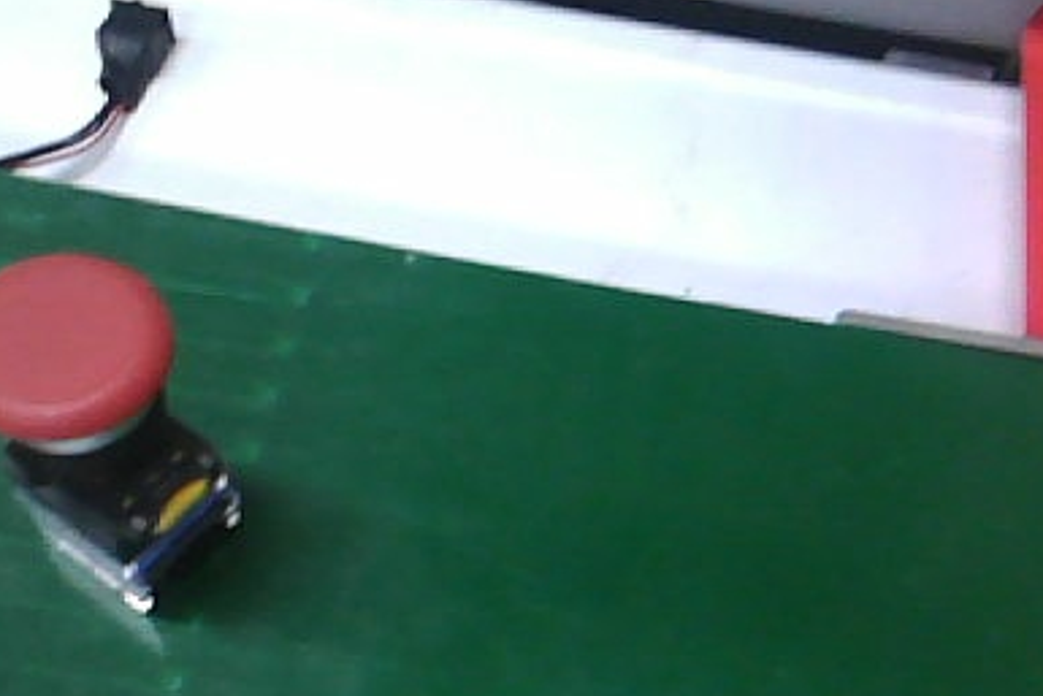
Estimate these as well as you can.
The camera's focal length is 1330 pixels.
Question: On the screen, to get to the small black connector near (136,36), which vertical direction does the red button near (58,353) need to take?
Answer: Up.

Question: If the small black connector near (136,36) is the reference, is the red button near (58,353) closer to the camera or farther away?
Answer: Closer.

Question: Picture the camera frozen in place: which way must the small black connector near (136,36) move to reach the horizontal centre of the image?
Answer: Right.

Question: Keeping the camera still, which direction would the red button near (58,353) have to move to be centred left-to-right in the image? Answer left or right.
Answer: Right.

